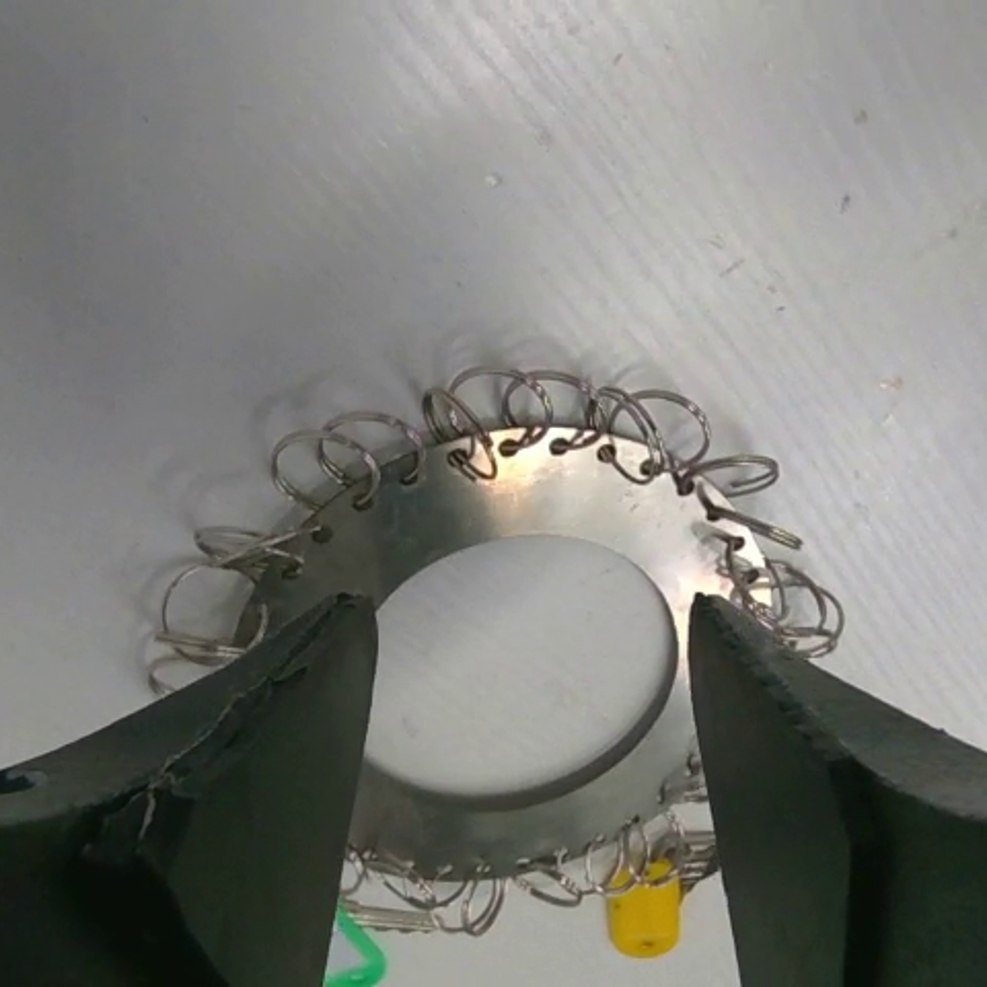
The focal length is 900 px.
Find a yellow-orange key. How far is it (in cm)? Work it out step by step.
Position in the image: (644, 909)
Edges: (607, 907), (679, 907)
Apparent span = 679 - 607 = 72 px
Actual span ~ 2.4 cm
Depth = focal length * actual span / apparent span = 900 * 2.4 / 72 = 30.0 cm
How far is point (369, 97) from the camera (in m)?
0.160
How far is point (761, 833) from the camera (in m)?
0.099
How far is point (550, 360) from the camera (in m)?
0.191
